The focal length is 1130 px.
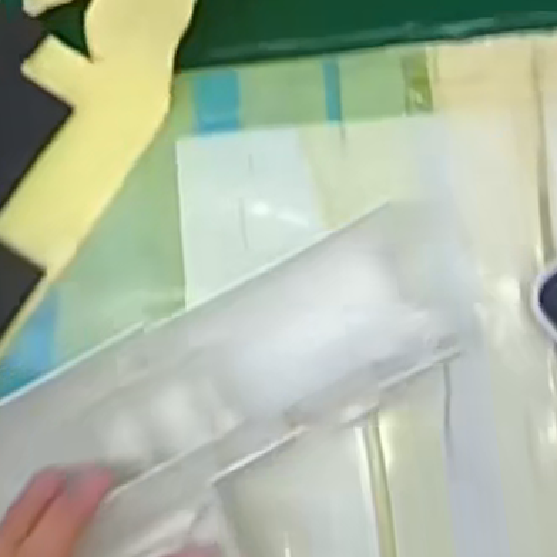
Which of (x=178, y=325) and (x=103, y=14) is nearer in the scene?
(x=178, y=325)

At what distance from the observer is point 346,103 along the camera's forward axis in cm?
46.2

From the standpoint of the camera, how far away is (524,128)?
447 mm

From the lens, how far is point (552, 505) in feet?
1.413

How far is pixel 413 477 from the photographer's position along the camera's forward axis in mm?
436

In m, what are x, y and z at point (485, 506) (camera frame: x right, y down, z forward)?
(0.078, 0.086, 0.434)

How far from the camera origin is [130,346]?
0.429 meters

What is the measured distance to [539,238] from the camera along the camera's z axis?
44.2 cm

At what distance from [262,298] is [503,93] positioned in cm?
12.9

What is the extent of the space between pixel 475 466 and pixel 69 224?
7.37 inches

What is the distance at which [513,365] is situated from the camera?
436 millimetres

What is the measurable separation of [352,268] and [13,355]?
141 mm

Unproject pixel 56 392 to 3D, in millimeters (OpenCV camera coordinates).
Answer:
(-81, 41, 434)

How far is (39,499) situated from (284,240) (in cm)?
13.0

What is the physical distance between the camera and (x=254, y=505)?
0.442m

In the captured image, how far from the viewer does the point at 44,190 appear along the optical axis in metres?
0.467

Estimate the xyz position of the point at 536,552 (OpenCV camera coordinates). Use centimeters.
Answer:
(9.7, 10.2, 42.9)

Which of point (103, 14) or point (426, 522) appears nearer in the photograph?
point (426, 522)

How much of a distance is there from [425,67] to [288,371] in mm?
136

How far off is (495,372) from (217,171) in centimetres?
13.6
